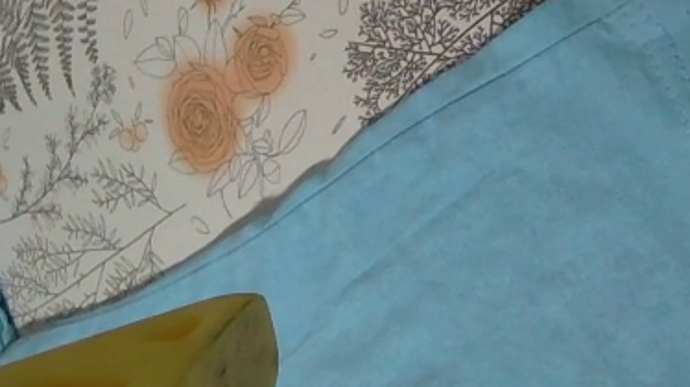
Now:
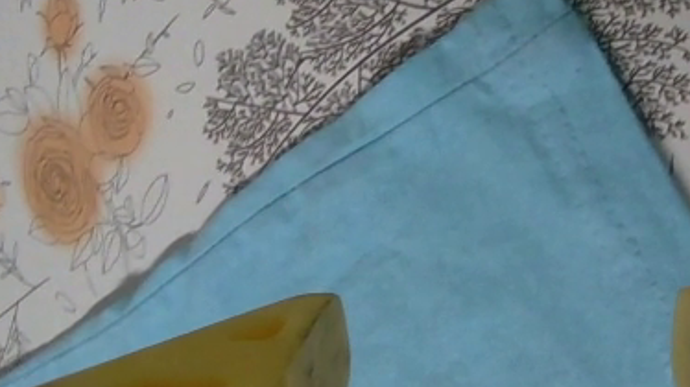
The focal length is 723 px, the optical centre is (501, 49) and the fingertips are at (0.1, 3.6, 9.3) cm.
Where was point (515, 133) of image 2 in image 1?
[631, 64]
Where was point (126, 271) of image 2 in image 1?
[261, 196]
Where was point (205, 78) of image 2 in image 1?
[348, 25]
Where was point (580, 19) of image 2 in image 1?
out of view
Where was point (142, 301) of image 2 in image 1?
[281, 217]
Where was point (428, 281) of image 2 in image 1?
[546, 192]
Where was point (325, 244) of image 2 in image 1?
[454, 163]
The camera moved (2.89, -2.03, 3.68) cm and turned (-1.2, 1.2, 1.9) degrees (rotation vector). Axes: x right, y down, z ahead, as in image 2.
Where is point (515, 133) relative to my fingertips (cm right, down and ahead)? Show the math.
Same point in image 1: (631, 64)
Lens distortion: small
With the camera's turn undone = (631, 64) rotated by (1.2, -1.2, -1.9) degrees = (616, 45)
Disparity in x = 616 - 515 = 101 px
Pixels from centre = 616 - 501 = 115 px
Depth = (focal length · move right - pixels from centre · move ahead) / disparity = (723 · 2.89 - 115 · 3.68) / 101 = (2089.47 - 423.2) / 101 = 1666.27 / 101 = 16.5 cm
Right of the camera = (x - centre x) · depth / focal length = (515 - 501) · 16.5 / 723 = 0.3 cm
Down from the camera = (y - centre y) · depth / focal length = (133 - 49) · 16.5 / 723 = 1.9 cm
Offset = (right, down, depth) - fingertips = (0.3, 1.9, 16.5) - (0.1, 3.6, 9.3) = (0.2, -1.7, 7.2) cm
Between the fingers? no
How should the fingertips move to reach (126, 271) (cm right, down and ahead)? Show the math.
Same point in image 1: (261, 196)
Lens distortion: small
With the camera's turn undone = (261, 196) rotated by (1.2, -1.2, -1.9) degrees = (250, 189)
Disparity in x = 250 - 126 = 124 px
Pixels from centre = 250 - 501 = -251 px
Depth = (focal length · move right - pixels from centre · move ahead) / disparity = (723 · 2.89 - (-251) · 3.68) / 124 = (2089.47 - (-923.68)) / 124 = 3013.15 / 124 = 24.3 cm
Right of the camera ≈ -12.8 cm
Down from the camera ≈ 7.6 cm
Offset = (right, down, depth) - fingertips = (-12.8, 7.6, 24.3) - (0.1, 3.6, 9.3) = (-12.9, 4.0, 15.0) cm
Between the fingers? no
